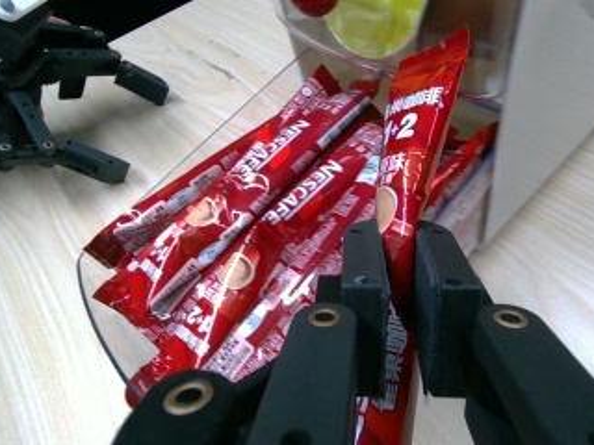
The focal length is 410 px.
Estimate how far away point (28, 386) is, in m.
0.21
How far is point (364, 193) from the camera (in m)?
0.16
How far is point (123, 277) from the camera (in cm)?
17.2
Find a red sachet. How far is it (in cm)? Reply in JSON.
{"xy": [136, 227], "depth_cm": 17.7}
